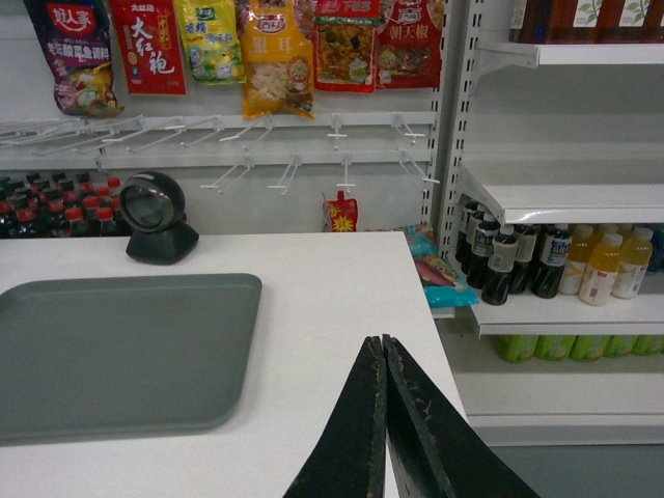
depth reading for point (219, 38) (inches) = 36.4
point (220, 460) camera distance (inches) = 14.2
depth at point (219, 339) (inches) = 19.3
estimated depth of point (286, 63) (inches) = 37.3
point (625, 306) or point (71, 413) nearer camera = point (71, 413)
